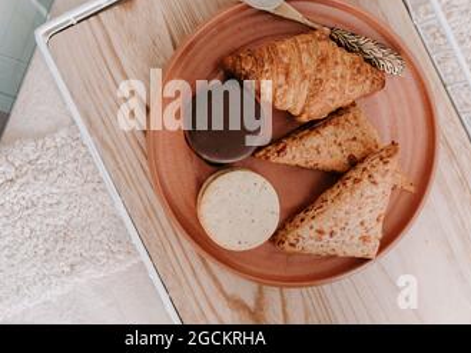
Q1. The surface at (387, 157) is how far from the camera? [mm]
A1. 758

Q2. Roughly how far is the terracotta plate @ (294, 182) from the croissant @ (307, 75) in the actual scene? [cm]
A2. 9.1

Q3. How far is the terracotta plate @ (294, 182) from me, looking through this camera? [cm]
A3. 78.1

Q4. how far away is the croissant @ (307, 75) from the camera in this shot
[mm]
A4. 747

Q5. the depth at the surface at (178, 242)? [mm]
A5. 788

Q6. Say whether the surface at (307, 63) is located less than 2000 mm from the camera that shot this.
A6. yes

